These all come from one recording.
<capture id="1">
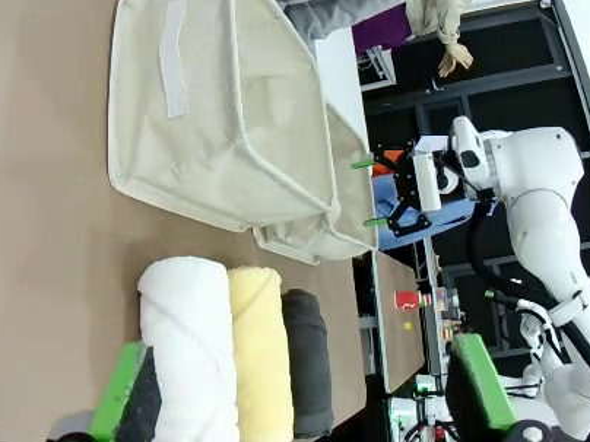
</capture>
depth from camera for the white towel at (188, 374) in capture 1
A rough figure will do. Roughly 0.4 metres.
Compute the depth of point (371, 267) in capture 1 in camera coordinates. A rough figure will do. It's about 2.1 metres away.
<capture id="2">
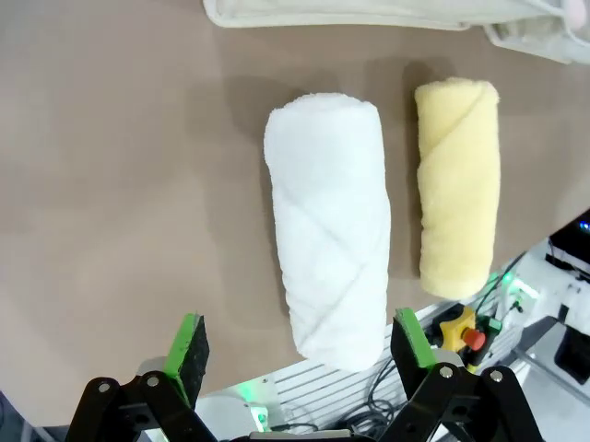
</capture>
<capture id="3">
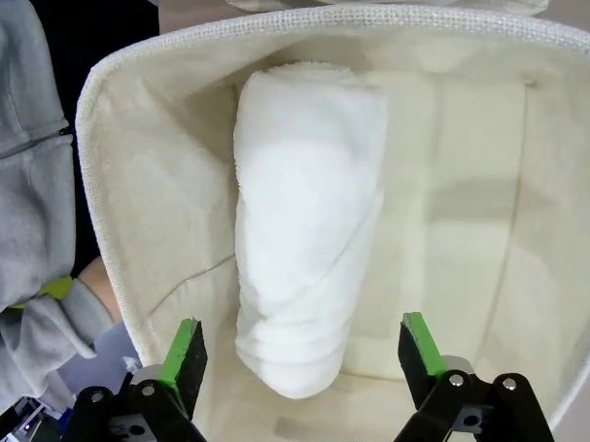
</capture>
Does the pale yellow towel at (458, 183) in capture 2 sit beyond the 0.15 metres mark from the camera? yes
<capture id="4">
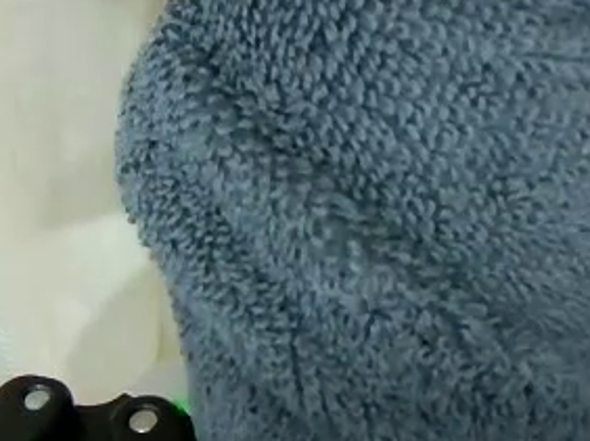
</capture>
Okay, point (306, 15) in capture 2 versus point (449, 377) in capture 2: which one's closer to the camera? The closer one is point (449, 377) in capture 2.
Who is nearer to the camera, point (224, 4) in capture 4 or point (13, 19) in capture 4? Point (224, 4) in capture 4, by the look of it.
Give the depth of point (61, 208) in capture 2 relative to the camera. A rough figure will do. Depth: 0.2 metres.
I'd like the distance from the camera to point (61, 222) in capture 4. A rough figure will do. Point (61, 222) in capture 4 sits about 0.2 metres away.
